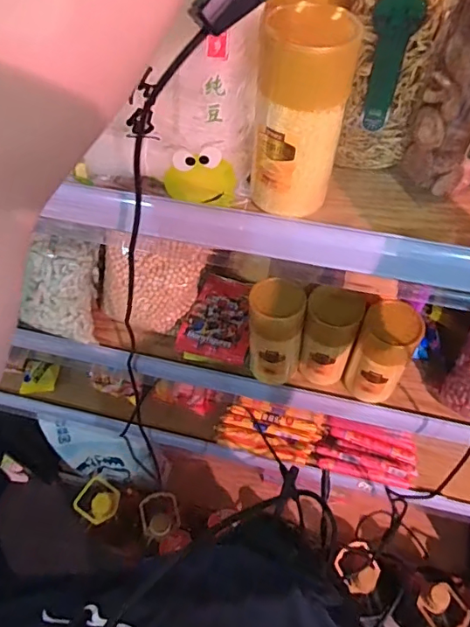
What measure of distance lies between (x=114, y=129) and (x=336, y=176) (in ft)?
0.62

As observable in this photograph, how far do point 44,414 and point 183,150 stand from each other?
3.478ft

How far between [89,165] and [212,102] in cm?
11.5

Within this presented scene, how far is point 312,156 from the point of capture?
13.85 inches

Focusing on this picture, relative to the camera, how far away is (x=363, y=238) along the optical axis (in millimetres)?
384

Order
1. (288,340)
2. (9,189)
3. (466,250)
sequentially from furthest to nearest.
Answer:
(288,340)
(466,250)
(9,189)

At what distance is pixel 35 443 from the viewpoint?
1.61 metres

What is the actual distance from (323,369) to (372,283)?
12.4 centimetres

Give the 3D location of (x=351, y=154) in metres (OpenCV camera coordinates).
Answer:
(0.101, -0.138, 0.421)

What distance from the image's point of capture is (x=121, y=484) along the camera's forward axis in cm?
146.0

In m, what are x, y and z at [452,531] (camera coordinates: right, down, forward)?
(0.637, 0.635, 1.449)

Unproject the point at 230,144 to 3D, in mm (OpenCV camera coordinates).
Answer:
(-4, -130, 373)

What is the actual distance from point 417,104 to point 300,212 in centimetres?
12.1

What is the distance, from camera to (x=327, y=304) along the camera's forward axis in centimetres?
55.2

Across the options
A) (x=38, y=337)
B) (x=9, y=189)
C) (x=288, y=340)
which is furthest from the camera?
(x=38, y=337)

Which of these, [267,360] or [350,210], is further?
[267,360]

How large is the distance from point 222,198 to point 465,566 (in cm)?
145.9

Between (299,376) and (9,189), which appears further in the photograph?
(299,376)

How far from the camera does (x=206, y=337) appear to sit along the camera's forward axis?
64.0 cm

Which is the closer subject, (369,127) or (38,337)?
(369,127)

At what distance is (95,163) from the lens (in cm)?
38.7

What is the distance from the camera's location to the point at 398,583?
1266mm

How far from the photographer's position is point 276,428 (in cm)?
90.5
